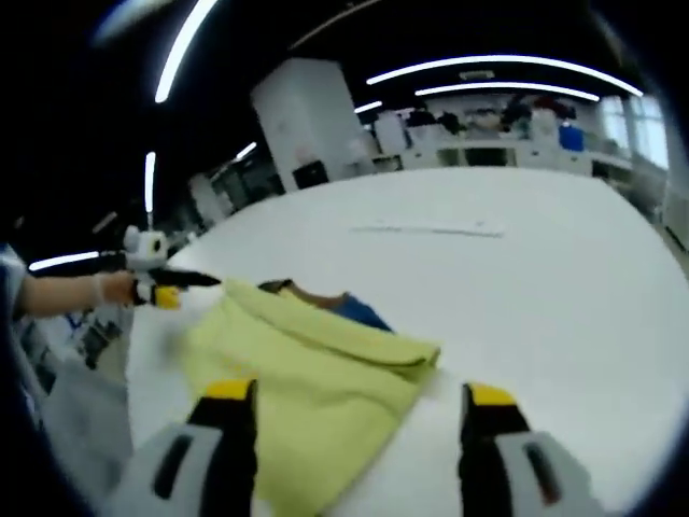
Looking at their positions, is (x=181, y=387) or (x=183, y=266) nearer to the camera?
(x=181, y=387)

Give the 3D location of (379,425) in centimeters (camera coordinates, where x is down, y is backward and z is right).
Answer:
(10.4, -13.4, 1.8)

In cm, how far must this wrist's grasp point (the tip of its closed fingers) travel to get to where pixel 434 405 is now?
5.9

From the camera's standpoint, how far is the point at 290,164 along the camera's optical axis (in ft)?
8.944

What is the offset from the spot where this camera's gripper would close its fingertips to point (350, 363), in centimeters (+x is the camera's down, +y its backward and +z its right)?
(1.8, -5.8, -1.5)

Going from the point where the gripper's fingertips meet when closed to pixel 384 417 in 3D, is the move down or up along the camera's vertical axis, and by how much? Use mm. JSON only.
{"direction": "down", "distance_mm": 44}

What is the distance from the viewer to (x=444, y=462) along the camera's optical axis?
0.099 m

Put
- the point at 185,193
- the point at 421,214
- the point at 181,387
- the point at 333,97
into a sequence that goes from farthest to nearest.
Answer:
the point at 185,193 > the point at 333,97 > the point at 421,214 > the point at 181,387

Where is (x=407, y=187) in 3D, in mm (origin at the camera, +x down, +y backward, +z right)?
(-284, -658, 166)

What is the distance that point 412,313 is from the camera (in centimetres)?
22.1

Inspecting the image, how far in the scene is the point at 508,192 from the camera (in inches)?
16.98

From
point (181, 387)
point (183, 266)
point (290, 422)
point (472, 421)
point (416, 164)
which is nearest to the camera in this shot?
point (472, 421)

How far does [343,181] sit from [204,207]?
16.188 ft

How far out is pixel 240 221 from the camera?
1178 mm

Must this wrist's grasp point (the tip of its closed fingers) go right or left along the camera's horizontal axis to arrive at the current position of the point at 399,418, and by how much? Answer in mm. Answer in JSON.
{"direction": "right", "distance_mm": 21}

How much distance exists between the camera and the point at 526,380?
12.0cm

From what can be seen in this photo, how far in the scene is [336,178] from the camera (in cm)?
266.1

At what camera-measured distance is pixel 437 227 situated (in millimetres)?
364

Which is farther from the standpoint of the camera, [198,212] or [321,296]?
[198,212]

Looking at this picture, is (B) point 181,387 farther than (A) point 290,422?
Yes

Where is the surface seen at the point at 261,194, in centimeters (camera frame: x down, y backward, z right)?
(-187.5, -450.4, -208.8)

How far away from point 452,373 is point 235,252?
0.672 meters

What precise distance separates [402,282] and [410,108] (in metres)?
5.722

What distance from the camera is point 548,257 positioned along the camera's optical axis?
21.5 cm

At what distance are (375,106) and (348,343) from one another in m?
5.558

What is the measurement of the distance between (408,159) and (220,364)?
7.678 feet

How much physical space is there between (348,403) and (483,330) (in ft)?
0.432
